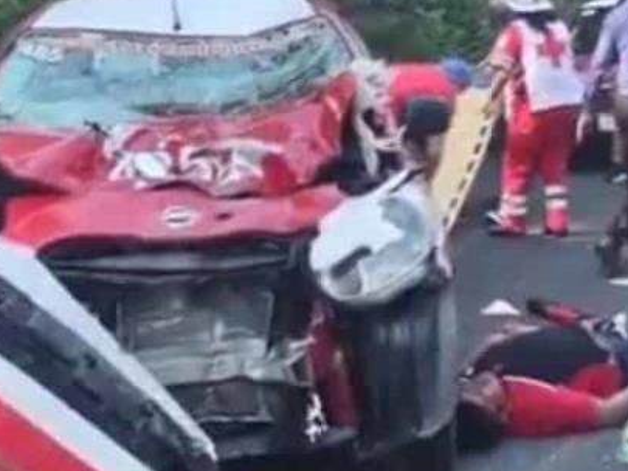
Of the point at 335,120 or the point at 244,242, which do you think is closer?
the point at 244,242

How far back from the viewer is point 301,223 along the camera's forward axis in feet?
21.6

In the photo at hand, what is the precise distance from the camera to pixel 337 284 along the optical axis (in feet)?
20.6

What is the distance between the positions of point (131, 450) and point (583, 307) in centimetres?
496

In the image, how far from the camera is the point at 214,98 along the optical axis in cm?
781

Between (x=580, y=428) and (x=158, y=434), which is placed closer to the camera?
(x=158, y=434)

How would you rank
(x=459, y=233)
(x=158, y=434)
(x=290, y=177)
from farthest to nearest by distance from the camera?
(x=459, y=233) > (x=290, y=177) > (x=158, y=434)

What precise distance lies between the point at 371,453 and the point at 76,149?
1.54 meters

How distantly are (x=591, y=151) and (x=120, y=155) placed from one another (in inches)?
441

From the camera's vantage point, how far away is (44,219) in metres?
6.68

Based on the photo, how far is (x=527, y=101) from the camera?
12.8 meters

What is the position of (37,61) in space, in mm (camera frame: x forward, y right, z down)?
(8141, -1088, -687)

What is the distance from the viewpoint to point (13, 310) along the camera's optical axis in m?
5.91

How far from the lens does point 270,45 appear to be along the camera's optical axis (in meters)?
8.25

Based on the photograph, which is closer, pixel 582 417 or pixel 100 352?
pixel 100 352

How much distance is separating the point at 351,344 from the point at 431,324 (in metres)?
0.28

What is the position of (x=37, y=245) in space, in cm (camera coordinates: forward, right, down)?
(649, -87, 3)

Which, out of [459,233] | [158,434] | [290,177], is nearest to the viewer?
[158,434]

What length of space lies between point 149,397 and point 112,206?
982mm

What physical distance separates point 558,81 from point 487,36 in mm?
8196

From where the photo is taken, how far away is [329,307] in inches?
251

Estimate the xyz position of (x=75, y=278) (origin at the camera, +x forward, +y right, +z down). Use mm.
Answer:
(6445, -746, 133)

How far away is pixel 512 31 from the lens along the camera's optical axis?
1302cm
